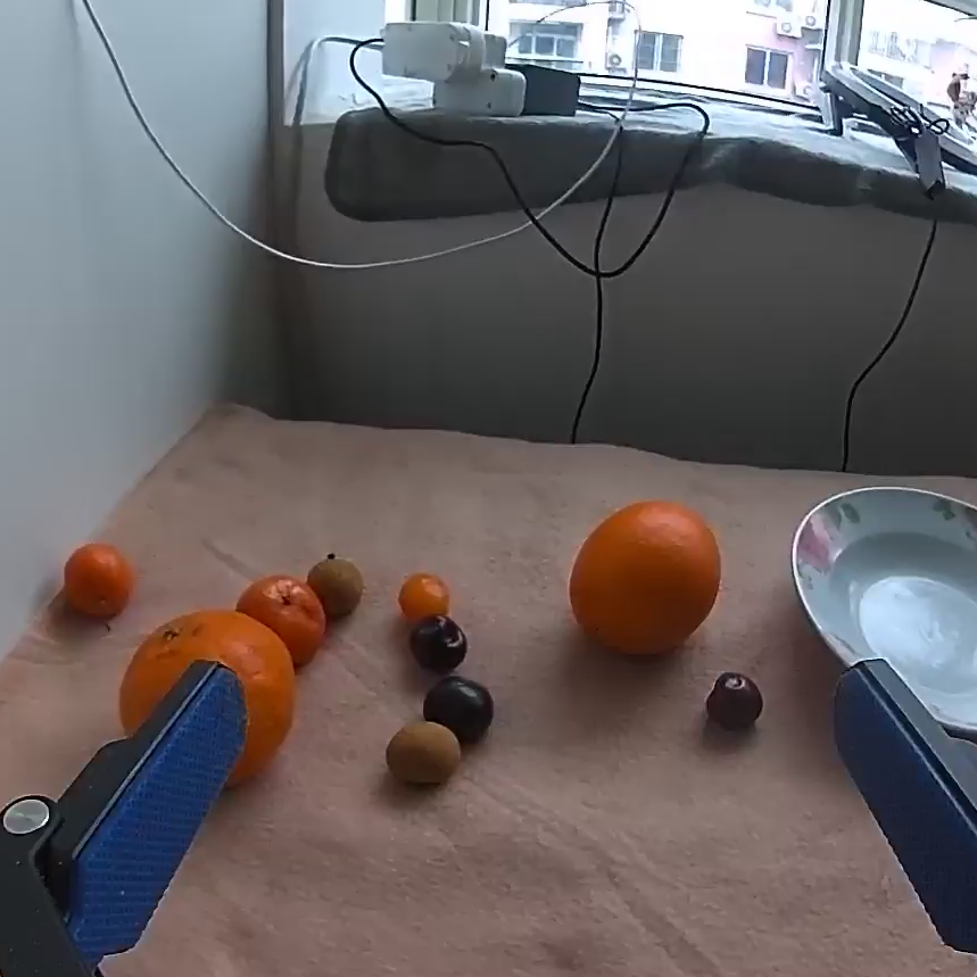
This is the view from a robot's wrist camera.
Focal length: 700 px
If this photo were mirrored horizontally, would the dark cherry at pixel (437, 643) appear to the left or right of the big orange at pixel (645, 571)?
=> right
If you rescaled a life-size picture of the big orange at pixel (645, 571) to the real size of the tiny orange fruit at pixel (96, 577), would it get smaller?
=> yes
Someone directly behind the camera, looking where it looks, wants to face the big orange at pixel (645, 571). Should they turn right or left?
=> right
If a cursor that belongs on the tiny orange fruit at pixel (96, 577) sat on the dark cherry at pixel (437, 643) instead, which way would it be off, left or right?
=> right
